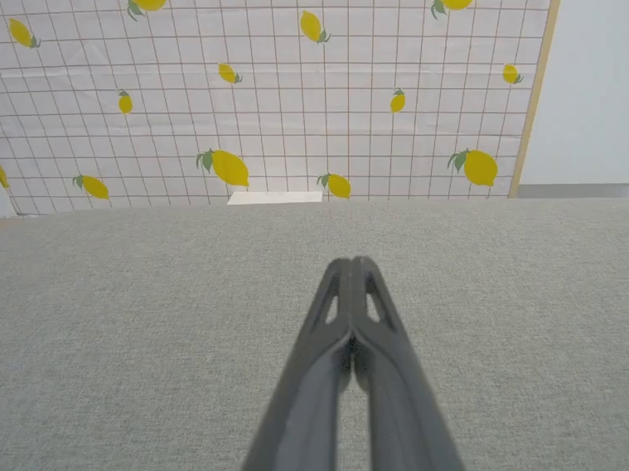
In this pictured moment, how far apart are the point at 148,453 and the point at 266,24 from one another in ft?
2.63

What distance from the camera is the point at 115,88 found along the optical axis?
897mm

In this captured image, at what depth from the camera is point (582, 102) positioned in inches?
39.75

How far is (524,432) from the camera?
21.0 cm

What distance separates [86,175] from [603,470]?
3.667 feet

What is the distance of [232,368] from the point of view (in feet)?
0.86

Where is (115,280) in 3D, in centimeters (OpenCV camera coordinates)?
(-16.9, 3.8, 35.2)

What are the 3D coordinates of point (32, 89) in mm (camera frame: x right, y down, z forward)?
(-615, -319, 907)

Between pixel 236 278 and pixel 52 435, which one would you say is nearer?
pixel 52 435

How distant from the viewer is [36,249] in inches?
16.33

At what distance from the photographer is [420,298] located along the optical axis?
0.997 ft

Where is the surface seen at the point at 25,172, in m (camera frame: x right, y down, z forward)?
(-0.709, -0.155, 1.020)

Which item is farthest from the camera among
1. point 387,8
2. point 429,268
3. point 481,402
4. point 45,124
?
point 45,124

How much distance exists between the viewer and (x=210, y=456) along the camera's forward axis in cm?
21.4

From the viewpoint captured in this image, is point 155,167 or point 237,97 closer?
point 237,97

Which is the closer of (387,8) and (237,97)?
(387,8)

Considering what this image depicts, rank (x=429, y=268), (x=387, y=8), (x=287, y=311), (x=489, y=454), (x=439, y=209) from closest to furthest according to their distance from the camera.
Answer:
(x=489, y=454) < (x=287, y=311) < (x=429, y=268) < (x=439, y=209) < (x=387, y=8)

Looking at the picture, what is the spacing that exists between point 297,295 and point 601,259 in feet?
0.87

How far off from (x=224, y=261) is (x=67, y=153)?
827 mm

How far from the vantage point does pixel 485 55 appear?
0.82 m

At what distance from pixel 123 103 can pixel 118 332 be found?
766 mm

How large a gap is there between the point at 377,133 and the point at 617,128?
0.69m

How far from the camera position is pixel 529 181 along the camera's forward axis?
112.8 cm
